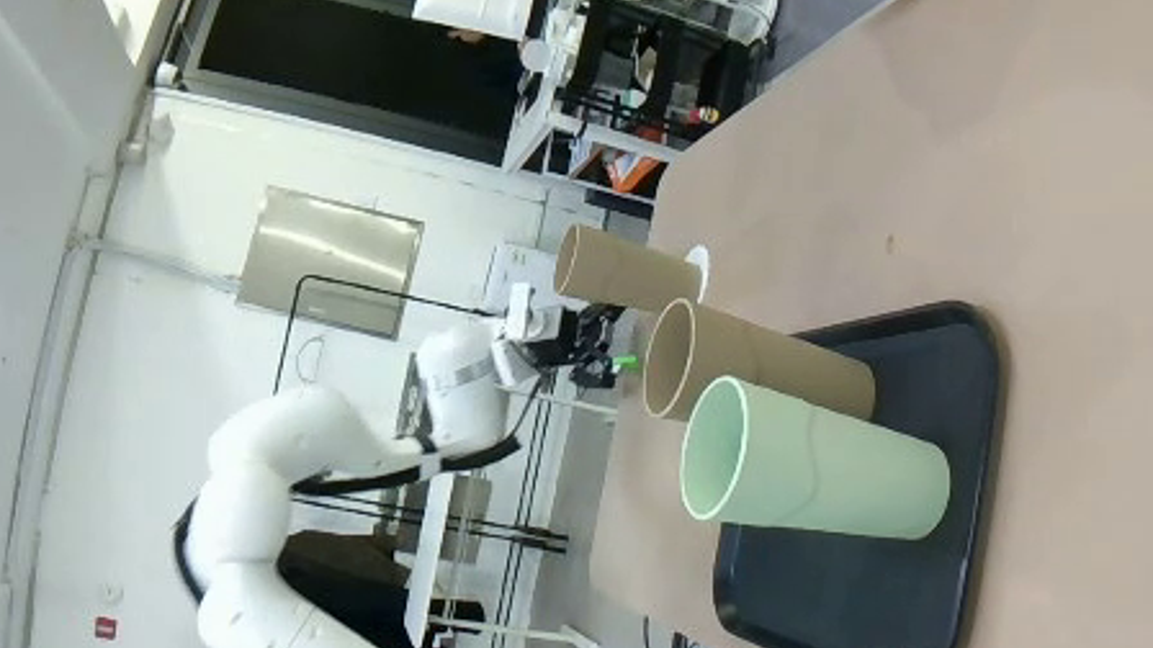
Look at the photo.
gripper opening for the cup @ x=770, y=461: 7 centimetres.
greater camera distance (the cup @ x=770, y=461, the black tray): The black tray.
